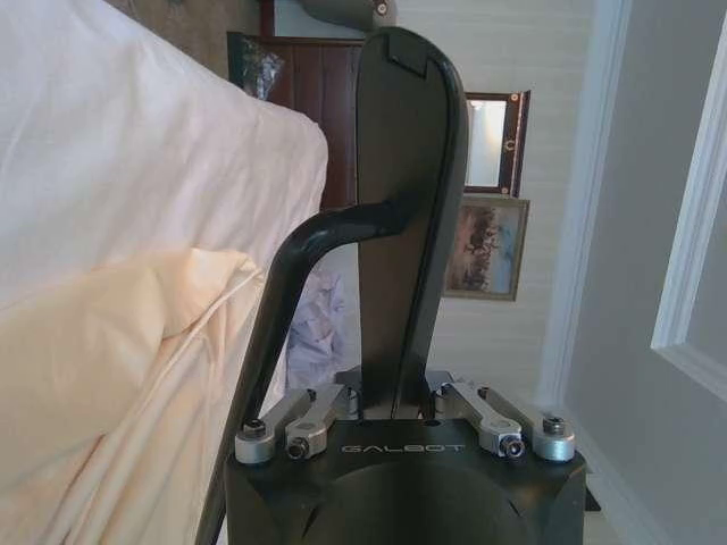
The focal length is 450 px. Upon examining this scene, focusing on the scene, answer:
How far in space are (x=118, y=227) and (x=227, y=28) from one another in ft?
8.237

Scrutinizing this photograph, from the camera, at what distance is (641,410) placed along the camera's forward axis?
275.5 centimetres

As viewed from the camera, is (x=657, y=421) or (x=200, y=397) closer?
(x=200, y=397)

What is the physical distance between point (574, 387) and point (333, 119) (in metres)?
2.788

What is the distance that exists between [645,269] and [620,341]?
53.2cm

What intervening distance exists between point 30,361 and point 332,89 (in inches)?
110.38

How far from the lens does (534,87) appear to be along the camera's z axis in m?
3.162

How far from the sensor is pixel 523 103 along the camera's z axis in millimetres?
3131

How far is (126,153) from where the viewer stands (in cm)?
28.9

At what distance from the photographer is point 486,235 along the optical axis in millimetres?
3448

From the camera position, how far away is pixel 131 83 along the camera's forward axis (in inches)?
11.50

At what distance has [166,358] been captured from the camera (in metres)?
0.327

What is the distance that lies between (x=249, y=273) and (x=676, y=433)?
2.840 metres

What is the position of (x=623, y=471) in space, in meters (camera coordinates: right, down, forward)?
(1.677, 1.266, 2.910)

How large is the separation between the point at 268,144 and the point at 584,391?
3481 millimetres

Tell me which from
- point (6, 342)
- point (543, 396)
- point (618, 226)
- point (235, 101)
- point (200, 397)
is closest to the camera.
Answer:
point (6, 342)

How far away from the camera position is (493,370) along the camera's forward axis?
12.388 ft

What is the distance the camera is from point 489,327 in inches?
144.48

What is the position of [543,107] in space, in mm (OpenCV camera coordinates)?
(1268, -1231, 3198)

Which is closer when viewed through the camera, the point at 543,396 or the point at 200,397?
the point at 200,397

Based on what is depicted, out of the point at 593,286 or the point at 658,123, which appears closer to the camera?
the point at 658,123

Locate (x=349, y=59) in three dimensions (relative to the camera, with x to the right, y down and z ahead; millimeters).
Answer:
(-103, -1299, 2642)

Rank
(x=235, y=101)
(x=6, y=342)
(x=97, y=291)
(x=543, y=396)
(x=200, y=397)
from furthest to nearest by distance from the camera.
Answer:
1. (x=543, y=396)
2. (x=235, y=101)
3. (x=200, y=397)
4. (x=97, y=291)
5. (x=6, y=342)
